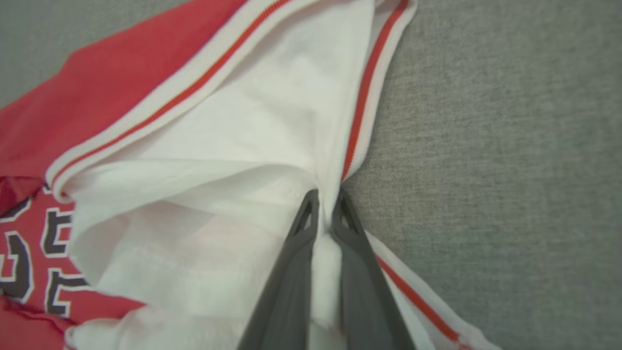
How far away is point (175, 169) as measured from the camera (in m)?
0.103

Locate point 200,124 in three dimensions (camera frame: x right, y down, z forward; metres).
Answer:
(-0.047, -0.021, 0.109)

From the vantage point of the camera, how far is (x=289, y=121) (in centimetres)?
9.9

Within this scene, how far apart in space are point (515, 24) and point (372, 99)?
5.8 cm

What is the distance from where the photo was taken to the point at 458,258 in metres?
0.081

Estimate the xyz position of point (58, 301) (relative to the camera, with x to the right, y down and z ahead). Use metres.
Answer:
(-0.131, 0.066, 0.127)

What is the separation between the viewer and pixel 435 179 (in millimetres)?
86

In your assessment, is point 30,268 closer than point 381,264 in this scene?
No

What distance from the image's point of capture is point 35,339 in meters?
0.121

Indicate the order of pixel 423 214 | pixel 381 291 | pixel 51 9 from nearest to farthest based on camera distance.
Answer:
pixel 381 291 → pixel 423 214 → pixel 51 9

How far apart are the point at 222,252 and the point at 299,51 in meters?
0.084

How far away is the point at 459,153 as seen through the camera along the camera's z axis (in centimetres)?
8.6

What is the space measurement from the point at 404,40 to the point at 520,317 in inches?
4.04

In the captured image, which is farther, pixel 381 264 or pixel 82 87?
pixel 82 87

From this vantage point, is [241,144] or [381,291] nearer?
[381,291]

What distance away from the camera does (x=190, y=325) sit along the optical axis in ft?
0.294

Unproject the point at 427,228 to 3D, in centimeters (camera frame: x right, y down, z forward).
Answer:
(3.9, 1.8, 8.5)

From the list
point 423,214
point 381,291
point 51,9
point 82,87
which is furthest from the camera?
point 51,9

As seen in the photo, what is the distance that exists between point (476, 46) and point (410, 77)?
0.025 meters

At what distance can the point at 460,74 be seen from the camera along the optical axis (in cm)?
9.0

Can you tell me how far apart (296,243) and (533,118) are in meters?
0.088

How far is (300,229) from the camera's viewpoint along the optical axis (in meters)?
0.082

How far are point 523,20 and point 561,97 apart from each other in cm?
3.2
